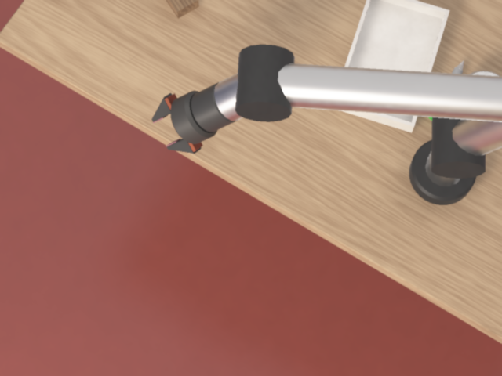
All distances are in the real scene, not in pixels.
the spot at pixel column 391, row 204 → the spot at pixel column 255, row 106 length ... 36 centimetres
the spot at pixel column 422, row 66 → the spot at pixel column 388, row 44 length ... 7 centimetres
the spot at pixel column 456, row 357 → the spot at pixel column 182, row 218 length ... 72 centimetres
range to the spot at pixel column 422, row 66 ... 194 centimetres
